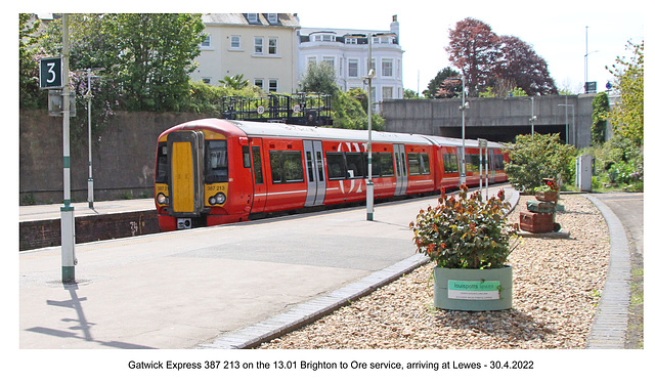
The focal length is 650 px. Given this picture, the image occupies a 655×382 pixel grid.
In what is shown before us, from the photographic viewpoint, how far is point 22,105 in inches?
1188

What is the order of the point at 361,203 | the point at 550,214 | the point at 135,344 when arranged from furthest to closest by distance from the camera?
the point at 361,203 → the point at 550,214 → the point at 135,344

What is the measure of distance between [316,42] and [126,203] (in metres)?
41.5

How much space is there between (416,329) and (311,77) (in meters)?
46.6

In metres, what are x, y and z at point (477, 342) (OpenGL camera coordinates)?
(1.41, -1.43, -6.17)

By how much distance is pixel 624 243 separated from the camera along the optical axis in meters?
13.0

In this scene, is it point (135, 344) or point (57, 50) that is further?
point (57, 50)

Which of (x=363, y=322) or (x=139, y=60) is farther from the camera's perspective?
(x=139, y=60)

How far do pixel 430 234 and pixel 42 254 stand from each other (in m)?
6.96

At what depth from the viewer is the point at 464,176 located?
3594 centimetres

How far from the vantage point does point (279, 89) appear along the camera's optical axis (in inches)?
2064

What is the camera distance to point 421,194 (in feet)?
105

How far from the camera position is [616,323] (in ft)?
21.7

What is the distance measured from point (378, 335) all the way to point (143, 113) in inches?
1237

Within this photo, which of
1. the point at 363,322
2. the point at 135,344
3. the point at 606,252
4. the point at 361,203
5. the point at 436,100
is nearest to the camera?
the point at 135,344

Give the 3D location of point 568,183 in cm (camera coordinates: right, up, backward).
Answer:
(1305, 39, -3544)

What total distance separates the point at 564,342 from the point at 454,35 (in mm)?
59371

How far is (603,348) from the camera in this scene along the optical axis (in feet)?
18.8

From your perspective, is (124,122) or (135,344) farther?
(124,122)

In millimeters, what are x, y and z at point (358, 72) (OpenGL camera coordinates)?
(3305, 12569, -69312)

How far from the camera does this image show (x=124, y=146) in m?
34.3

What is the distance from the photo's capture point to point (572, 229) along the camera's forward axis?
50.8 ft

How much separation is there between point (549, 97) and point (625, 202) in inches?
1186
